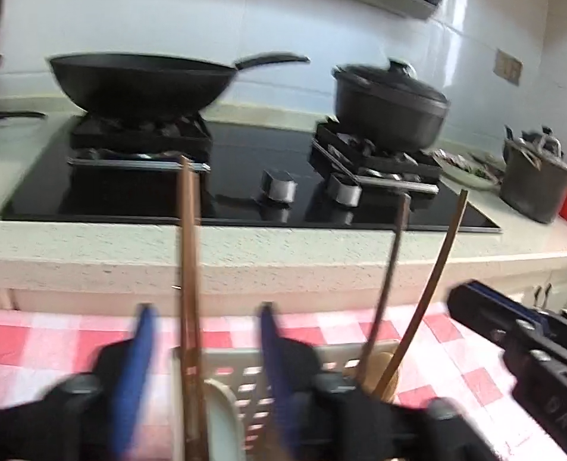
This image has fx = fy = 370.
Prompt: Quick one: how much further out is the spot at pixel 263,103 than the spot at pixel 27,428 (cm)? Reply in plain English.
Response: The camera's distance to the spot at pixel 263,103 is greater than its distance to the spot at pixel 27,428 by 84.5 centimeters.

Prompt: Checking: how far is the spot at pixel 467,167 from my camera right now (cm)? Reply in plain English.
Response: In camera coordinates, the spot at pixel 467,167 has a depth of 89.6 centimeters.

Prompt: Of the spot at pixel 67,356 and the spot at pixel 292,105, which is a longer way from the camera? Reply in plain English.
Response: For the spot at pixel 67,356 versus the spot at pixel 292,105, the deeper object is the spot at pixel 292,105.

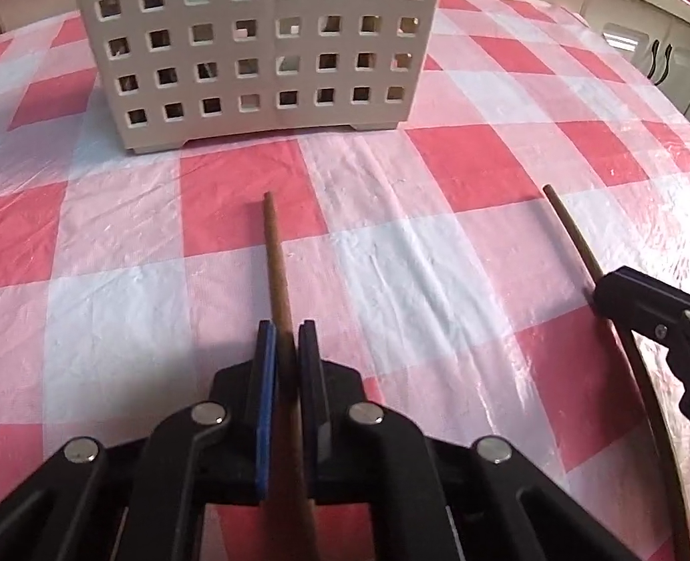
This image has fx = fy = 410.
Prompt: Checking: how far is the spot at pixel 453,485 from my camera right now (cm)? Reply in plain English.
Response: In camera coordinates, the spot at pixel 453,485 has a depth of 7.3 centimeters.

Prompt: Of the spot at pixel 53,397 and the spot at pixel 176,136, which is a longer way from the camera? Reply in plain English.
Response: For the spot at pixel 53,397 versus the spot at pixel 176,136, the deeper object is the spot at pixel 176,136.

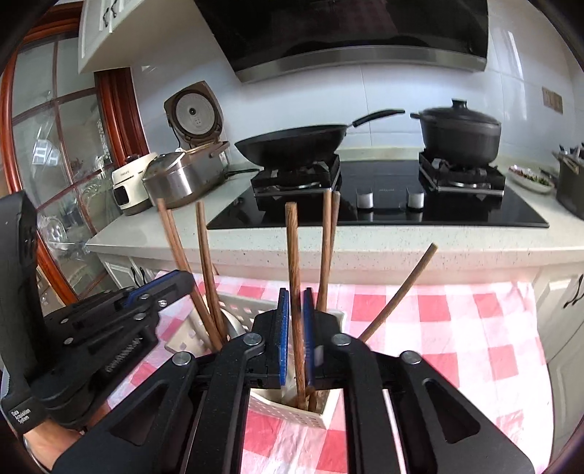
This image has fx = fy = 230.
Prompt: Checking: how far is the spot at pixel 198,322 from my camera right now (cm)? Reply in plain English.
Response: In camera coordinates, the spot at pixel 198,322 has a depth of 21.0 centimeters.

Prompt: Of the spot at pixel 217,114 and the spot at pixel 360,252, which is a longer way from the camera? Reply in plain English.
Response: For the spot at pixel 217,114 versus the spot at pixel 360,252, the deeper object is the spot at pixel 217,114.

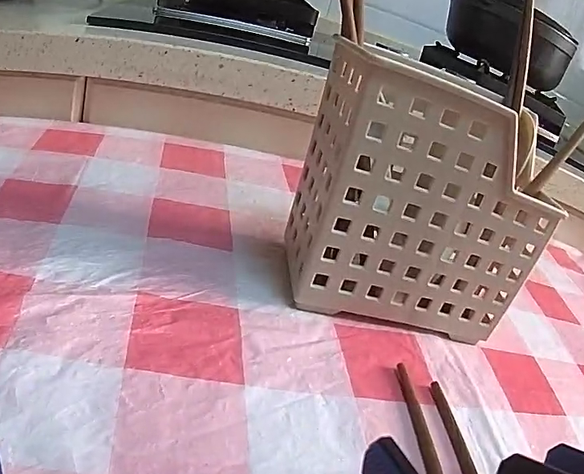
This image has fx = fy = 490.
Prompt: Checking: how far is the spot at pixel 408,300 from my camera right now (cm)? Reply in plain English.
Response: In camera coordinates, the spot at pixel 408,300 has a depth of 28.8 centimeters.

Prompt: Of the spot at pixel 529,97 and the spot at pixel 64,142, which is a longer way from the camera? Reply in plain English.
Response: For the spot at pixel 529,97 versus the spot at pixel 64,142, the deeper object is the spot at pixel 529,97.

